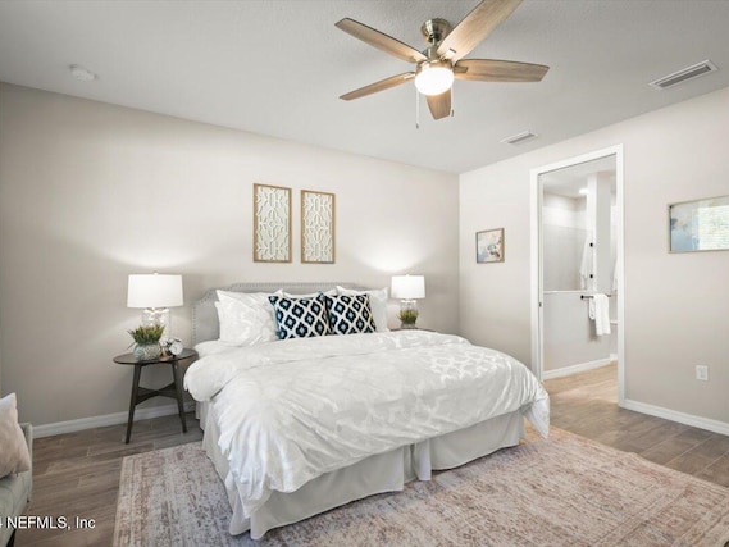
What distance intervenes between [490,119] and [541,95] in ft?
1.76

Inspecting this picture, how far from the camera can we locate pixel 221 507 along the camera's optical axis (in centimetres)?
201

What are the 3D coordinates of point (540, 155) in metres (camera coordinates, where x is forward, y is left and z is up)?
(4.36, -1.98, 1.33)

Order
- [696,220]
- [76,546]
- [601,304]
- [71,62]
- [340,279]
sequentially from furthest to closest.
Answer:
[601,304]
[340,279]
[696,220]
[71,62]
[76,546]

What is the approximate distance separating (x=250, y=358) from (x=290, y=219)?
1925 mm

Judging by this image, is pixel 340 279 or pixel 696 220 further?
pixel 340 279

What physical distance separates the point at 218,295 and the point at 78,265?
108cm

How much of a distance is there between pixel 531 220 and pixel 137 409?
4.40 meters

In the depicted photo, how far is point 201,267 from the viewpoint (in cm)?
359

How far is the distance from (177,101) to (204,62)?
73cm

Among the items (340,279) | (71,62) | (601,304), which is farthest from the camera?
(601,304)

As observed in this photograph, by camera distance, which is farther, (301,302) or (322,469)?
(301,302)

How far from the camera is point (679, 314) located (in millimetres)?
3243

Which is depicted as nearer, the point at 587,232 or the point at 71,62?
the point at 71,62

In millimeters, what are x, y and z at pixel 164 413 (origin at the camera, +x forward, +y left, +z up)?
(3395, 1761, -1231)

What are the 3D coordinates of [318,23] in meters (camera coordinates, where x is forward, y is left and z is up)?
(2.23, 0.27, 1.45)

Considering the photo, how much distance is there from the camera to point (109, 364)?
10.5 feet

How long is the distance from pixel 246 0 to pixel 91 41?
1.12 meters

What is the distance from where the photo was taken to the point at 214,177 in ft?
12.0

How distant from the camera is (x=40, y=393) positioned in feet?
9.64

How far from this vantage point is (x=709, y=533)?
180 centimetres

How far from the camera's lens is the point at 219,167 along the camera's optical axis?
12.1 ft

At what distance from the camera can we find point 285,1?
2064mm
